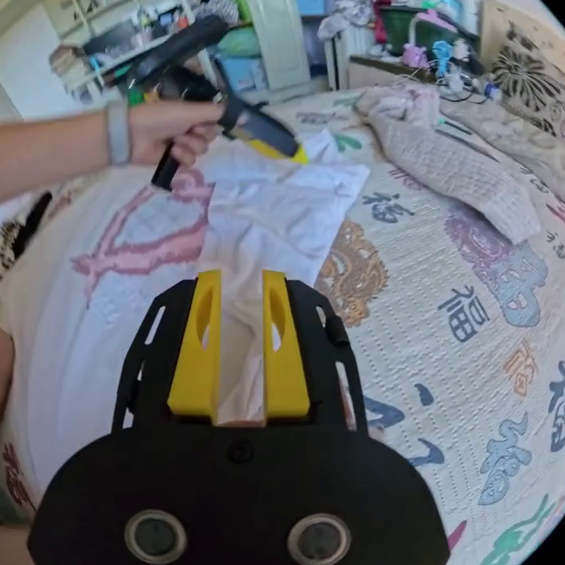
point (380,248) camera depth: 24.0 cm
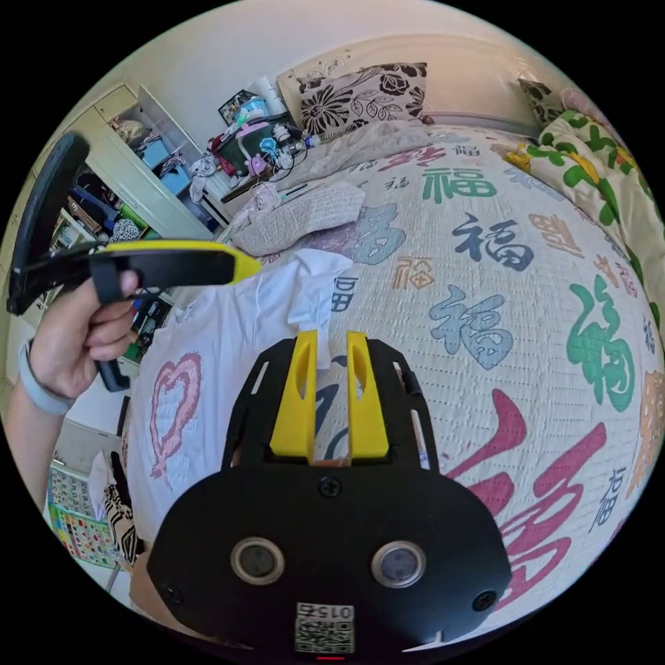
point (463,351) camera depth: 15.5 cm
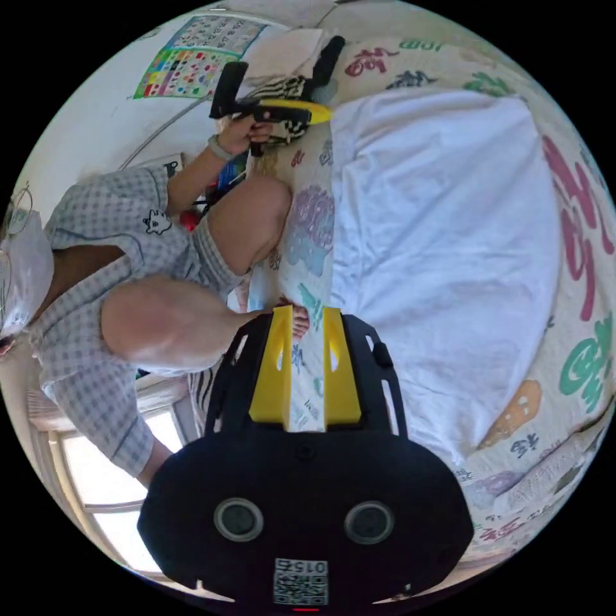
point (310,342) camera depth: 44.0 cm
